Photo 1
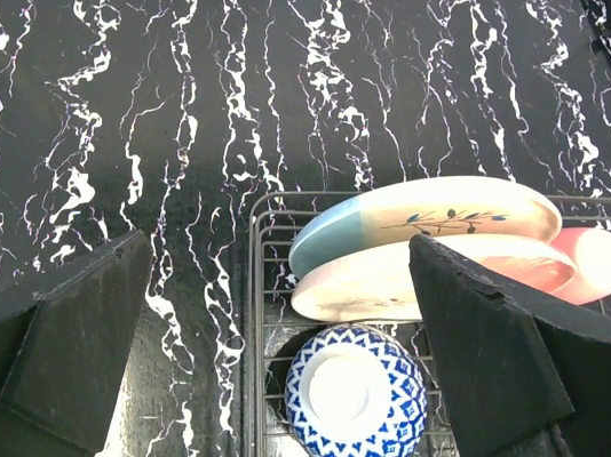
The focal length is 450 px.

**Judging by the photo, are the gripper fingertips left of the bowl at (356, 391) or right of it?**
left

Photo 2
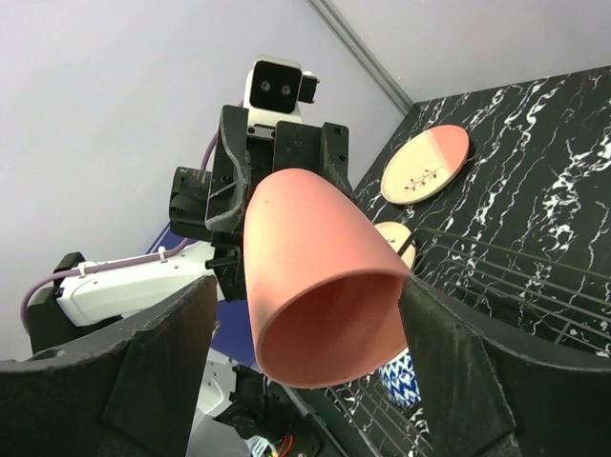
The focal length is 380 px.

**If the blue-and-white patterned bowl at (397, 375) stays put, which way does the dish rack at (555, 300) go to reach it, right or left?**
left

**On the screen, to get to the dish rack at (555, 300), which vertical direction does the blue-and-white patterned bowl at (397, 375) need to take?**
up

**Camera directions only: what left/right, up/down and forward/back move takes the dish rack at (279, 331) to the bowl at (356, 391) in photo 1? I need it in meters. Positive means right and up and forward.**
(+0.057, -0.009, -0.105)

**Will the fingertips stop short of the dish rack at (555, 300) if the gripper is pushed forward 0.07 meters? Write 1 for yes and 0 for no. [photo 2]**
1

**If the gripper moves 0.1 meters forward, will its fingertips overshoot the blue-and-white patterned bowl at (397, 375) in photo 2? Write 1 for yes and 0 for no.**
1

